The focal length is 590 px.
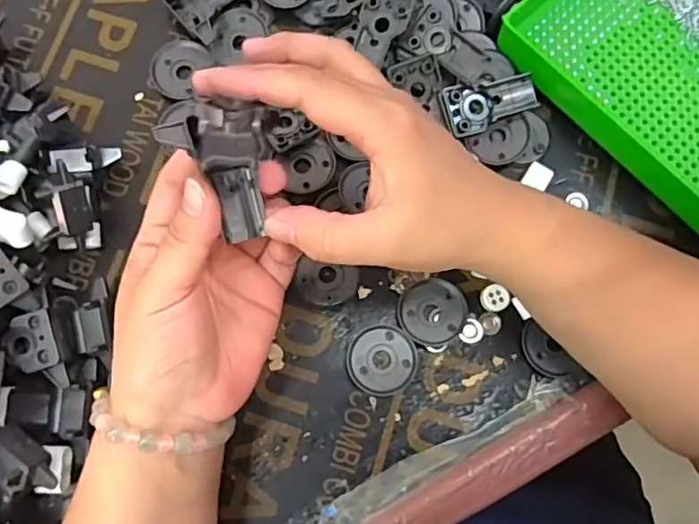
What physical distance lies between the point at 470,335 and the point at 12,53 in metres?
0.369

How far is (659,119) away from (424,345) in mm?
221

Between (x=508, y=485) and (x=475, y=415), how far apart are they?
4.4 centimetres

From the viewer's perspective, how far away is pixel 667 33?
41.3 centimetres

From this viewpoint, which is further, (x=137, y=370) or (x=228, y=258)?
(x=228, y=258)

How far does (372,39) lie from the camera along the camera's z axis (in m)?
0.392

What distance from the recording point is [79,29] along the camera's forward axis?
0.419m

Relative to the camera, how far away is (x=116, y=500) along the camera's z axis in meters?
0.277

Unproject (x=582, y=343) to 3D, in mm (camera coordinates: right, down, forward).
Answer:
(126, 44, 321)

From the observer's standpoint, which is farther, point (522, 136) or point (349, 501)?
point (522, 136)

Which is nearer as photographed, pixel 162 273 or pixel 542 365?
pixel 162 273

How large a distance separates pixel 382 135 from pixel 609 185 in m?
0.216

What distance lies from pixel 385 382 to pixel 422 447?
0.150 feet

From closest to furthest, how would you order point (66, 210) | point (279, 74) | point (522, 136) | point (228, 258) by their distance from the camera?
1. point (279, 74)
2. point (228, 258)
3. point (66, 210)
4. point (522, 136)

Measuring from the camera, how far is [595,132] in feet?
1.295

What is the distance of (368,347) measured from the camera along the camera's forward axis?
375 millimetres

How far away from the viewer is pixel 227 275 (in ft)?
1.017

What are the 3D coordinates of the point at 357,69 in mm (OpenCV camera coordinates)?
(4, -95, 292)

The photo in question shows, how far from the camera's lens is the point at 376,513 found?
355mm

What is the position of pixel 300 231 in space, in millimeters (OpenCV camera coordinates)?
(-22, -14, 265)

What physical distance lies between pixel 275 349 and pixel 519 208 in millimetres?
180

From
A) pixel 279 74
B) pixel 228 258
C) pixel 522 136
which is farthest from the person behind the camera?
pixel 522 136

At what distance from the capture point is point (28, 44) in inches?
16.49
